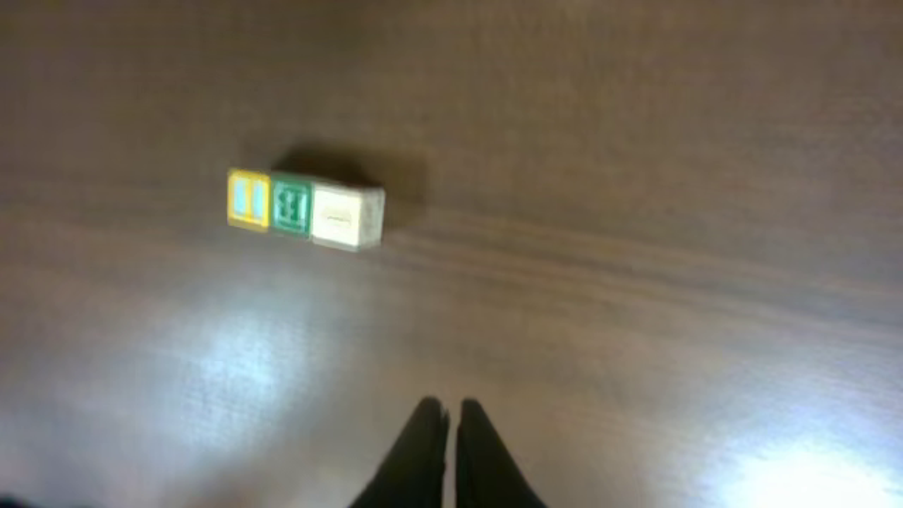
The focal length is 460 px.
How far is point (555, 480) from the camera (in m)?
0.276
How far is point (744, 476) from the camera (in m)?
0.240
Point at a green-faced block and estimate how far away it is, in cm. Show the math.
Pixel: (292, 189)
Opposite edges: (292, 175), (292, 233)
Size in pixels = 233 - 175 = 58 px
Real size ≈ 3.4 cm
Distance = focal length × real size / size in pixels = 460 × 3.4 / 58 = 27.0 cm
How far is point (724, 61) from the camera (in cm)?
21.3
